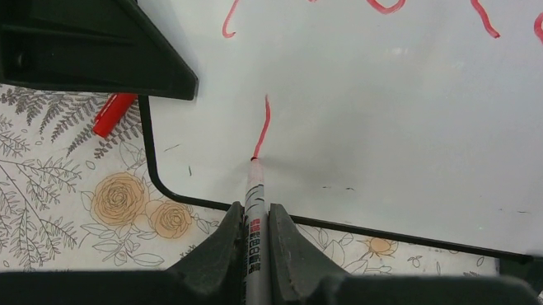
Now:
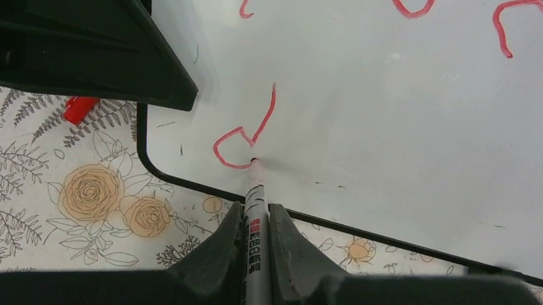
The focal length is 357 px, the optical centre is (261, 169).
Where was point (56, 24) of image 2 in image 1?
moved
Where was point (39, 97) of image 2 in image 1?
[72, 115]
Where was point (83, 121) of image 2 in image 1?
[110, 134]
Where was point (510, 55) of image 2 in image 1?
[497, 35]
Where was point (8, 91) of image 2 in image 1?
[45, 112]
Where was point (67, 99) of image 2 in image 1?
[95, 114]
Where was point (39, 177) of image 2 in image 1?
[73, 187]
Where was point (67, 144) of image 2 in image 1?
[97, 156]
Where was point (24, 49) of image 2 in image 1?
moved
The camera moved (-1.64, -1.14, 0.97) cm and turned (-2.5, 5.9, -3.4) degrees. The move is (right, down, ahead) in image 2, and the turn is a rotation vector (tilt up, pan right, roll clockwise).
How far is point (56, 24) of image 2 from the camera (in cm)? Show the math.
In image 1: it moved, so can't triangulate
Depth ≈ 13.0 cm
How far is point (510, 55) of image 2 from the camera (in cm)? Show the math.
In image 1: (497, 35)
Lens distortion: small
Without the rotation = (497, 35) rotated by (2.5, -5.9, 3.4) degrees = (458, 38)
Disparity in x = 458 - 510 = -52 px
Pixels from centre = 458 - 261 = 197 px
Depth = (focal length · move right - pixels from centre · move ahead) / disparity = (357 · (-1.64) - 197 · 0.97) / (-52) = (-585.48 - 191.09) / (-52) = -776.57 / (-52) = 14.9 cm
